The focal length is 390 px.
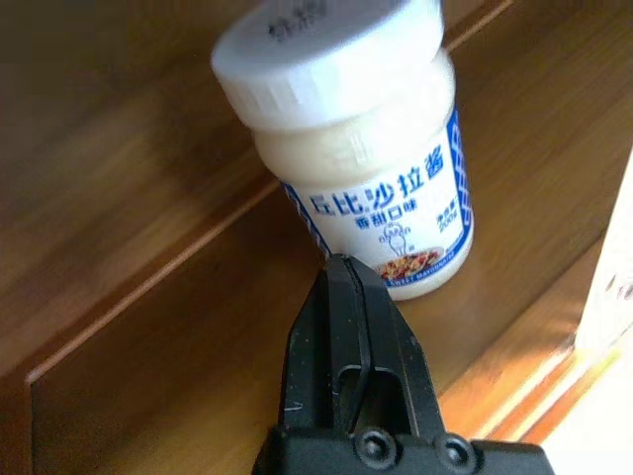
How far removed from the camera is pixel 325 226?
4.73 inches

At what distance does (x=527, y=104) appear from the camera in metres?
0.194

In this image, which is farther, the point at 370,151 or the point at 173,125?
the point at 173,125

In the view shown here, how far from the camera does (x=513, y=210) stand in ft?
0.518

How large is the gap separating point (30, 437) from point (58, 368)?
34 millimetres

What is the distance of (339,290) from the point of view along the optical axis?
88 millimetres

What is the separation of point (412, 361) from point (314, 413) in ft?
0.073

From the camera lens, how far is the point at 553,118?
0.601ft

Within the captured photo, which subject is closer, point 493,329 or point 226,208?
point 493,329

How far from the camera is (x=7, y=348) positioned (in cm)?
19.7

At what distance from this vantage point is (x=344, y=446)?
0.057 metres

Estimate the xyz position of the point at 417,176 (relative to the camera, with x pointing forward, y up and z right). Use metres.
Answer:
(0.106, 0.017, 0.027)

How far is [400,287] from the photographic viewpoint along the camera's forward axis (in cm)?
13.6

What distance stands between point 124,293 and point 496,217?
0.624ft

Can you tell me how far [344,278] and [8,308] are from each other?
0.183 metres

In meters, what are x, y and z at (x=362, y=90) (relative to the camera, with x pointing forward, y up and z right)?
(0.084, 0.032, 0.010)

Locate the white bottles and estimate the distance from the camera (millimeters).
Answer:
(357,149), 95 millimeters

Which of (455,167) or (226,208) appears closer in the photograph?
(455,167)
